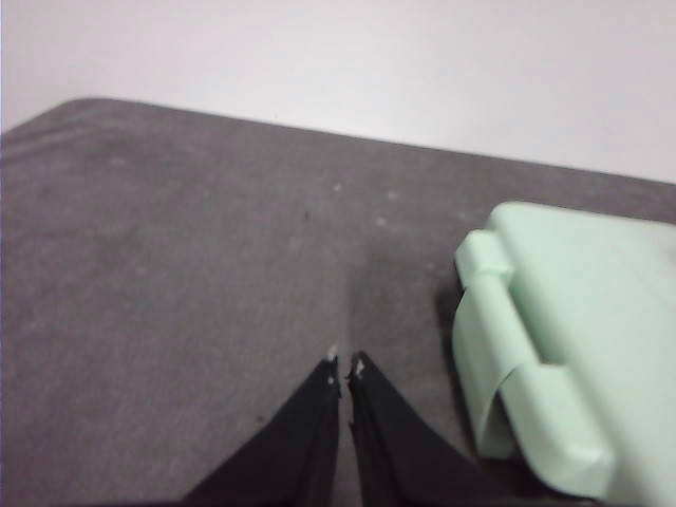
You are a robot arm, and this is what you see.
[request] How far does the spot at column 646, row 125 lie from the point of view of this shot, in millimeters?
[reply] Roughly 709mm from the viewpoint.
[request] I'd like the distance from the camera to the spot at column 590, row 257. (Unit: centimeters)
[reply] It's roughly 29.6cm from the lens.
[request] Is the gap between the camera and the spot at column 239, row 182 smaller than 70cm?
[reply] Yes.
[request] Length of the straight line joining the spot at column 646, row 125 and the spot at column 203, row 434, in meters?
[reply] Looks like 0.745m.
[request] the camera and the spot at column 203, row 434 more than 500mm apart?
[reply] No.
